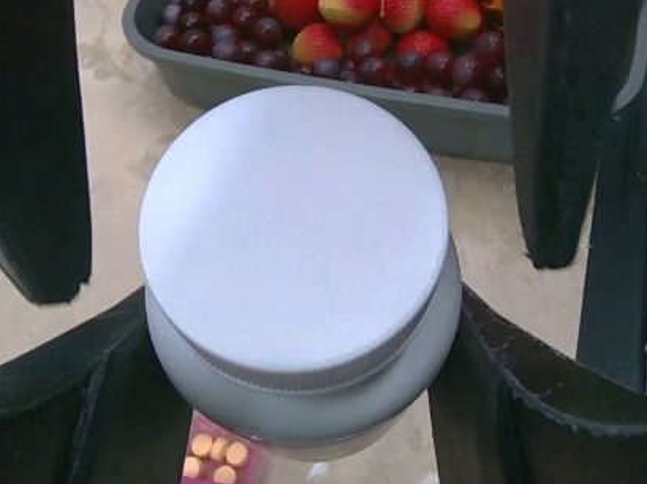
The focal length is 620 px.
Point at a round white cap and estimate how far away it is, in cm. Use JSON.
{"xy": [295, 220], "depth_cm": 7.5}
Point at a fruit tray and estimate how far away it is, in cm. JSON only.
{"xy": [453, 125], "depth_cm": 37.8}
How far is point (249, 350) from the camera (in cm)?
6.8
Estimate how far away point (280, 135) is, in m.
0.081
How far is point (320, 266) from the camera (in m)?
0.073
